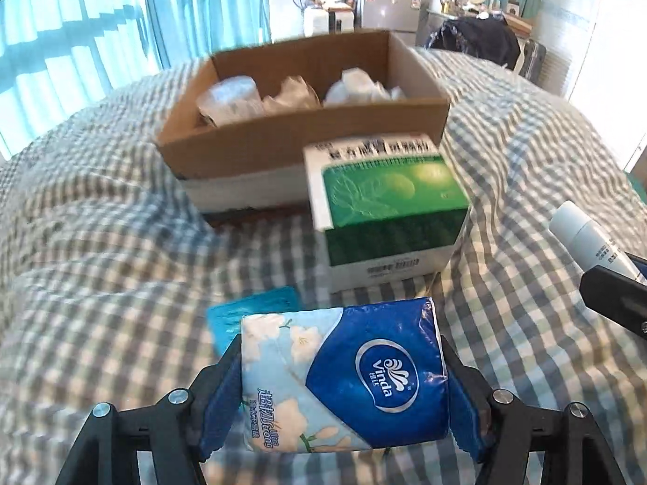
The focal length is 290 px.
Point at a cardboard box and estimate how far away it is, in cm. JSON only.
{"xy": [391, 205], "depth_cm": 15.3}
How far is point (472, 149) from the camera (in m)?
0.29
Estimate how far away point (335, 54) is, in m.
0.27
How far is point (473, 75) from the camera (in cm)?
45.0
